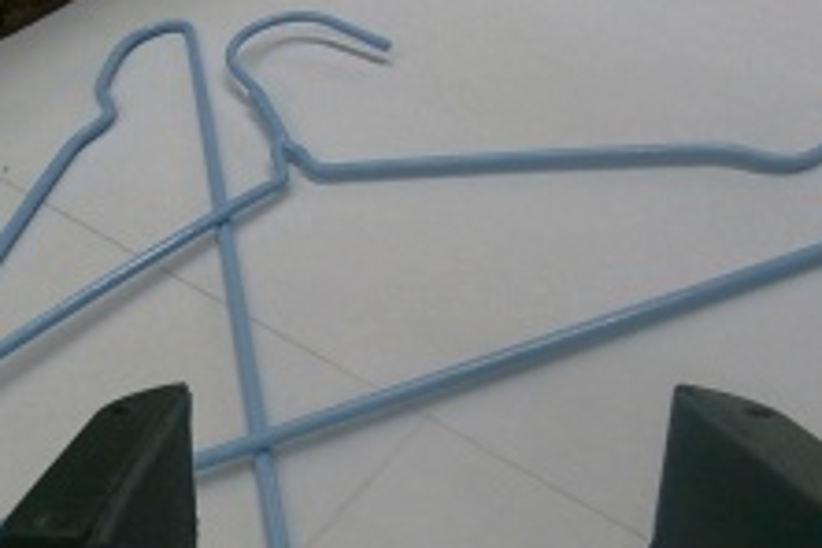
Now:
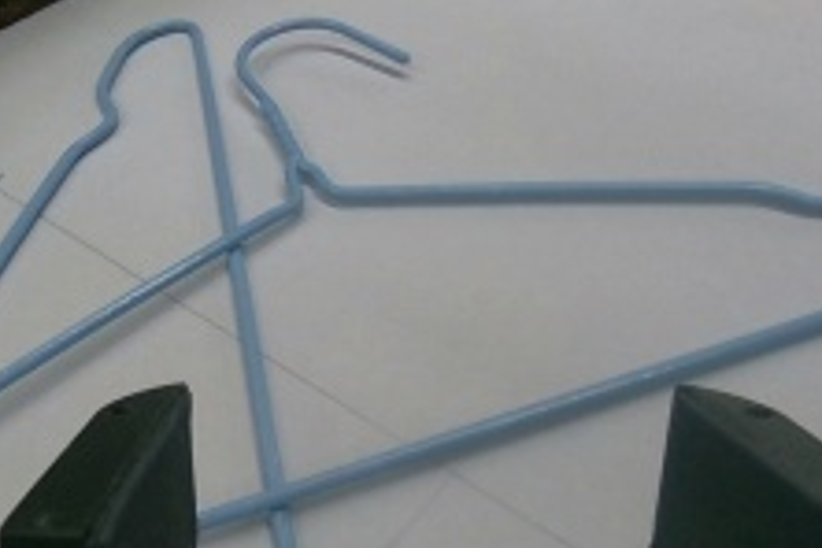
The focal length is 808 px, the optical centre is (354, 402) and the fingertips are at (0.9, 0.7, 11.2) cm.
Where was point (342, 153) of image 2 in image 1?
[326, 134]
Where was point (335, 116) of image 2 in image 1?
[319, 100]
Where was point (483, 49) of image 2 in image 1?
[461, 34]
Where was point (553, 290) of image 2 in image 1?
[524, 248]
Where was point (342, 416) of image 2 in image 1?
[322, 368]
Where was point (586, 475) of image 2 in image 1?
[552, 413]
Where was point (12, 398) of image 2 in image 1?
[16, 363]
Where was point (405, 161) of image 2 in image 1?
[386, 138]
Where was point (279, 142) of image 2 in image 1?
[267, 126]
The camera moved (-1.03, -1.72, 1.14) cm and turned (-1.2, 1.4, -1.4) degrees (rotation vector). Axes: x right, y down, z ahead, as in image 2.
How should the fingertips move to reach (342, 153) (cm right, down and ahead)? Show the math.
Same point in image 1: (326, 134)
Lens distortion: small
With the camera's turn undone = (326, 134) rotated by (1.2, -1.4, 1.4) degrees = (313, 114)
Shift in y = 114 - 153 = -39 px
Pixels from centre = 114 - 402 = -288 px
Depth = (focal length * move down - pixels from centre * move ahead) / shift = (808 * (-1.72) - (-288) * 1.14) / (-39) = (-1389.76 - (-328.32)) / (-39) = -1061.44 / (-39) = 27.2 cm
Right of the camera = (x - centre x) * depth / focal length = (342 - 354) * 27.2 / 808 = -0.4 cm
Down from the camera = (y - centre y) * depth / focal length = (153 - 402) * 27.2 / 808 = -8.4 cm
Offset = (right, down, depth) - fingertips = (-0.4, -8.4, 27.2) - (0.9, 0.7, 11.2) = (-1.3, -9.1, 16.0) cm
Is that point where the fingertips would close? no
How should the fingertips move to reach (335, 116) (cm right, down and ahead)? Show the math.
Same point in image 1: (319, 100)
Lens distortion: small
With the camera's turn undone = (319, 100) rotated by (1.2, -1.4, 1.4) degrees = (307, 79)
Shift in y = 79 - 116 = -37 px
Pixels from centre = 79 - 402 = -323 px
Depth = (focal length * move down - pixels from centre * move ahead) / shift = (808 * (-1.72) - (-323) * 1.14) / (-37) = (-1389.76 - (-368.22)) / (-37) = -1021.54 / (-37) = 27.6 cm
Right of the camera = (x - centre x) * depth / focal length = (335 - 354) * 27.6 / 808 = -0.6 cm
Down from the camera = (y - centre y) * depth / focal length = (116 - 402) * 27.6 / 808 = -9.8 cm
Offset = (right, down, depth) - fingertips = (-0.6, -9.8, 27.6) - (0.9, 0.7, 11.2) = (-1.5, -10.5, 16.4) cm
Is that point where the fingertips would close? no
